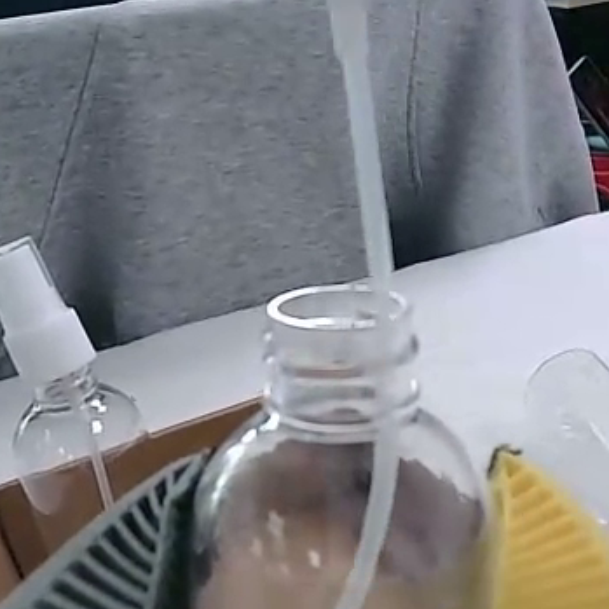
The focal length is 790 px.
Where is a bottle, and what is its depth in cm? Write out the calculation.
Position in the image: (281, 499)
Endpoints: (196, 511), (487, 511)
Span in the image = 487 − 196 = 291 px
Actual span ≈ 4.1 cm
Distance from the camera = focal length × actual span / span in the image = 790 × 4.1 / 291 = 11.1 cm
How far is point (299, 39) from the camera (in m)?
0.498
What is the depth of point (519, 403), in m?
0.404
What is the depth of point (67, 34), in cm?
46.1
